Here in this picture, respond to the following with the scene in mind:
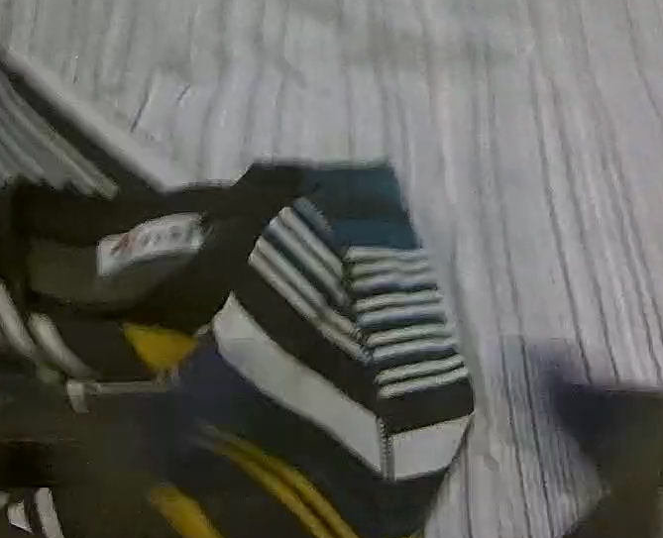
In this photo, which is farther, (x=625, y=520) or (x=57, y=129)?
(x=57, y=129)

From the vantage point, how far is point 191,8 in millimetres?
437

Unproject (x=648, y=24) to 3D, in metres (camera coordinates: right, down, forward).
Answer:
(0.183, -0.138, 0.383)

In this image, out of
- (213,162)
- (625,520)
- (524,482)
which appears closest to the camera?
(625,520)

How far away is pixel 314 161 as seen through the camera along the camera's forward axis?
379mm

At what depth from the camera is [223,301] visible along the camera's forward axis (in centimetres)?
33.6

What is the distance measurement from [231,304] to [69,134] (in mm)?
152

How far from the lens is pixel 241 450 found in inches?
12.04

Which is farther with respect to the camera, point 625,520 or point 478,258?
point 478,258

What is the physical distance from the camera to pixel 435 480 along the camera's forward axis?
0.957ft

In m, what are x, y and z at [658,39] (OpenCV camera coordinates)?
(0.186, -0.127, 0.377)

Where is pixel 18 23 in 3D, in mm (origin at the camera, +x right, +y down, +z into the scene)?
(-202, -151, 425)

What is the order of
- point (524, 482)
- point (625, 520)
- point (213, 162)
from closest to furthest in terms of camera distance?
point (625, 520) → point (524, 482) → point (213, 162)

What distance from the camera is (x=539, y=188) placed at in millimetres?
349

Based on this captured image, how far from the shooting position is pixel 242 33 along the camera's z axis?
42.7cm

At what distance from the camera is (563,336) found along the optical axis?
0.31 metres

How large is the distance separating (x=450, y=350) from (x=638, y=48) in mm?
208

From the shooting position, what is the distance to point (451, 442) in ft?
0.98

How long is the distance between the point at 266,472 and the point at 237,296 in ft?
0.26

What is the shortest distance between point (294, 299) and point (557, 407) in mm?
122

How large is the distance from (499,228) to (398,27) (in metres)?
0.15

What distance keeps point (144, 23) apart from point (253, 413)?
0.855ft
